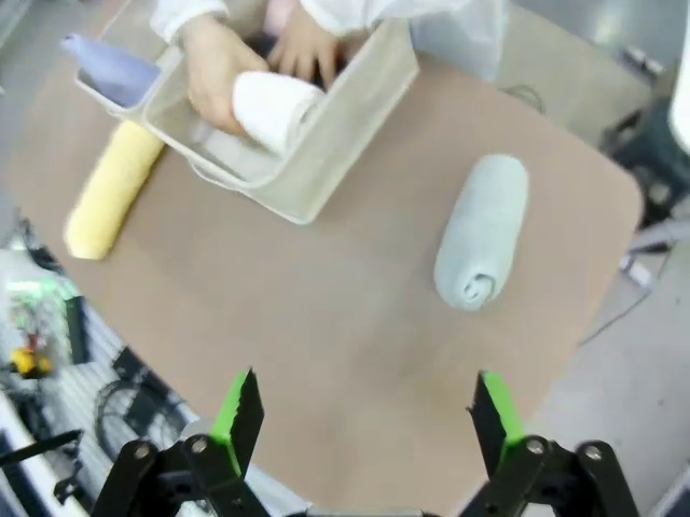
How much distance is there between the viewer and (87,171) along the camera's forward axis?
58.4cm

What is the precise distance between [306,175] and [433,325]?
225 millimetres

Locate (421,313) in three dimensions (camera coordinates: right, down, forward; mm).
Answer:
(89, 54, 452)

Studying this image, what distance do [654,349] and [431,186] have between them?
1.349 metres

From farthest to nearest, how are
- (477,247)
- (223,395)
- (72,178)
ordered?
(72,178) → (223,395) → (477,247)

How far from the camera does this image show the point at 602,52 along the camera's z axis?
1296 millimetres

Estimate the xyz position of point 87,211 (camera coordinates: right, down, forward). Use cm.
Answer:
(-37.9, -8.3, 48.5)

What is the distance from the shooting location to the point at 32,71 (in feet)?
2.529

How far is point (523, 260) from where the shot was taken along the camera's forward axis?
436mm

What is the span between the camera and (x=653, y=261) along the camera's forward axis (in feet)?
3.891

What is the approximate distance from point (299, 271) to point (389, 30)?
0.995 feet

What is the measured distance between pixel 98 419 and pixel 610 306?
1.597 metres

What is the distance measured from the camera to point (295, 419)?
46.9 cm

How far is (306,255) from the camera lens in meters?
0.486

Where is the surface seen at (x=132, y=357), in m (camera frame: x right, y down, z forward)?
(-0.414, 0.173, 0.669)

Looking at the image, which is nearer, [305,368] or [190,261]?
[305,368]

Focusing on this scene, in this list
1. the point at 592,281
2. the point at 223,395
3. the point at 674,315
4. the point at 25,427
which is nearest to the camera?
the point at 592,281

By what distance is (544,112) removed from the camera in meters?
1.330

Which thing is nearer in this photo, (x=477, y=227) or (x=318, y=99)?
(x=477, y=227)

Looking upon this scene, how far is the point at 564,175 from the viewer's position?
1.426 ft

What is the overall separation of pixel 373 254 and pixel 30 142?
2.650 feet

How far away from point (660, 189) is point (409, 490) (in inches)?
58.10

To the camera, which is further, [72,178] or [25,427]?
[25,427]
